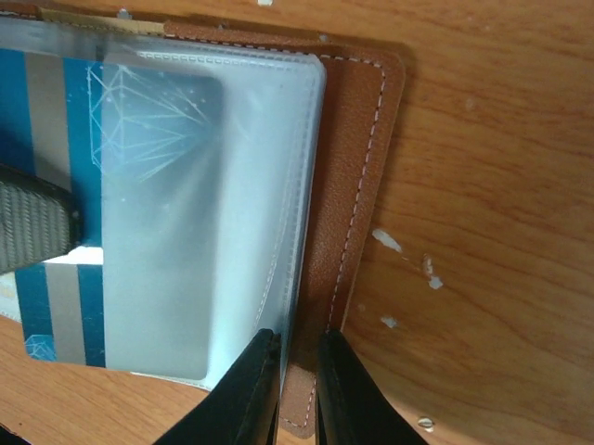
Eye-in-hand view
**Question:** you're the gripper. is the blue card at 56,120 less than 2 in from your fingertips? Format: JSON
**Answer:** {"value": false}

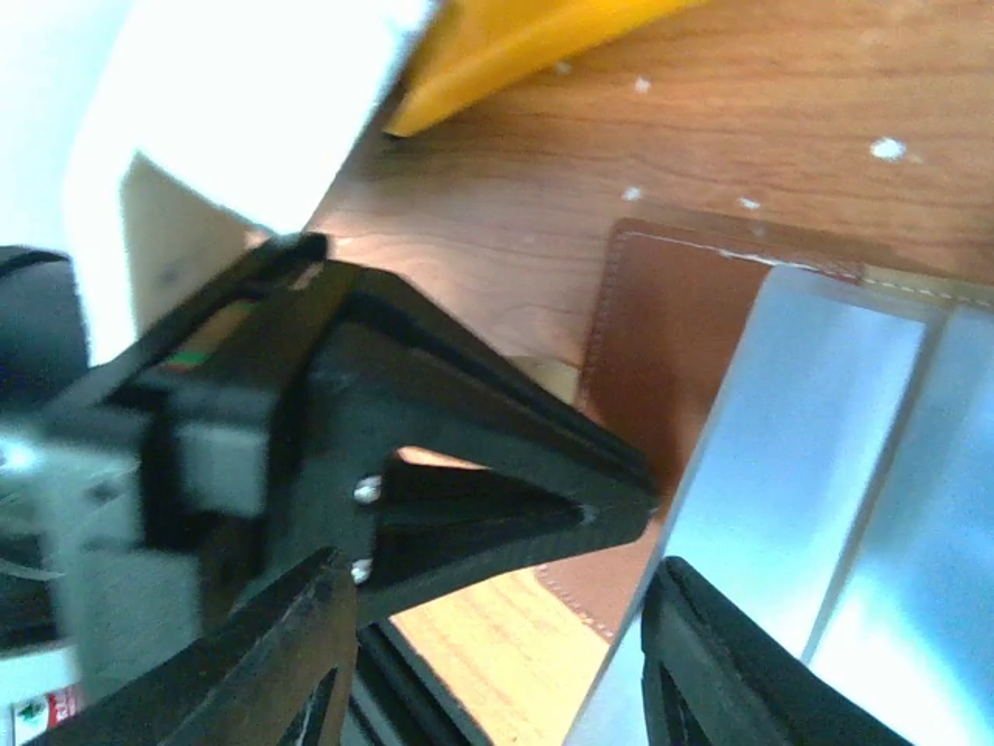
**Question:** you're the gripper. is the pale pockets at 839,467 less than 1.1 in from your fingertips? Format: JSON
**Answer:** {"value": false}

